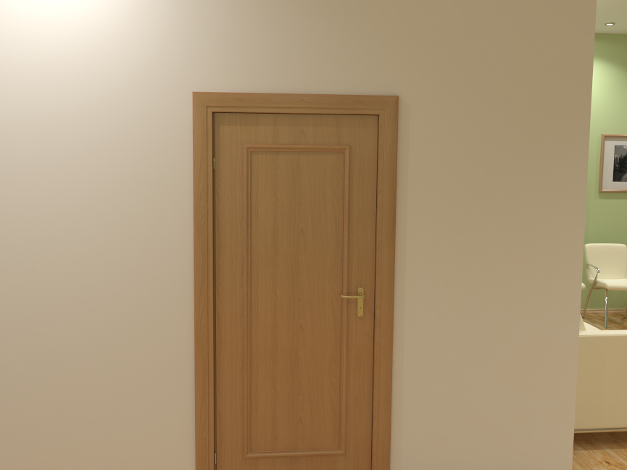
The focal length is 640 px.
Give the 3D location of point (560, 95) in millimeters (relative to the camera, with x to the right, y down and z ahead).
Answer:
(1286, -729, 3374)

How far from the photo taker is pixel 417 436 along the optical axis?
3476 millimetres

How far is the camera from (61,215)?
312cm

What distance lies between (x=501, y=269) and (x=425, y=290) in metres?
0.43

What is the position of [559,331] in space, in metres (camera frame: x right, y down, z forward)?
(1.33, 0.52, 3.51)

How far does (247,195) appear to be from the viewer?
3.23 meters

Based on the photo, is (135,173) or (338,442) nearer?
(135,173)

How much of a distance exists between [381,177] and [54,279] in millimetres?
1711

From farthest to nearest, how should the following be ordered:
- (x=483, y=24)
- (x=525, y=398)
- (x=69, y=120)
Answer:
(x=525, y=398)
(x=483, y=24)
(x=69, y=120)

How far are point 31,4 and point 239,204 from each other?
1.36 m

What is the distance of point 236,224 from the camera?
324cm

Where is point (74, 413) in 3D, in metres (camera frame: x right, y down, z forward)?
(-1.21, 0.90, 3.23)

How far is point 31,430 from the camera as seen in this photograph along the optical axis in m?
3.21

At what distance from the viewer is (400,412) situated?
345 cm

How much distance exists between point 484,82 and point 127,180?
188 centimetres

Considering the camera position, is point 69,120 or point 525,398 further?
point 525,398

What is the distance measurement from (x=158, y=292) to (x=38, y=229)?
0.66 metres

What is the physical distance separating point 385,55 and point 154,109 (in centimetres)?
119

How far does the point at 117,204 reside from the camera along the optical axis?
3150 mm

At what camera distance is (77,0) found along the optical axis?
3027mm

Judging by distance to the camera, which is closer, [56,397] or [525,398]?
[56,397]

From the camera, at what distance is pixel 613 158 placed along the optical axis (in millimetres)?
7802

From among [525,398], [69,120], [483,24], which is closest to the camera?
[69,120]
